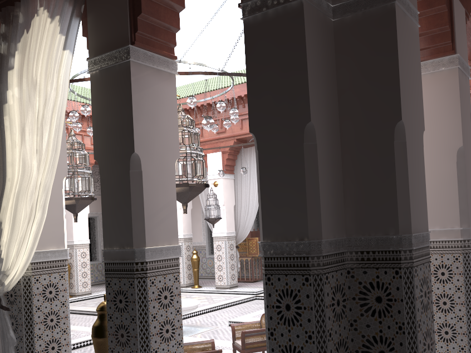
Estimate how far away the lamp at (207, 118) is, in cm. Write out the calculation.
Edges: (206, 79), (215, 132)
True size ≈ 32.6 cm
Size in the image = sqrt((215 - 206)^2 + (132 - 79)^2) = 54 px
Focal length ≈ 490 px
Distance from the camera = focal length * true size / size in the image = 490 * 32.6 / 54 = 295.8 cm
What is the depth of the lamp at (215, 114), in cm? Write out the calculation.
Edges: (215, 101), (215, 133)
True size ≈ 31.6 cm
Size in the image = 133 - 101 = 32 px
Distance from the camera = focal length * true size / size in the image = 490 * 31.6 / 32 = 483.9 cm
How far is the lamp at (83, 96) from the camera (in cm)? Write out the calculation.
Edges: (81, 70), (89, 114)
True size ≈ 35.6 cm
Size in the image = sqrt((89 - 81)^2 + (114 - 70)^2) = 45 px
Distance from the camera = focal length * true size / size in the image = 490 * 35.6 / 45 = 387.6 cm
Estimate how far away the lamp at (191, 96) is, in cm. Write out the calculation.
Edges: (189, 70), (194, 107)
True size ≈ 29.1 cm
Size in the image = sqrt((194 - 189)^2 + (107 - 70)^2) = 37 px
Distance from the camera = focal length * true size / size in the image = 490 * 29.1 / 37 = 385.4 cm
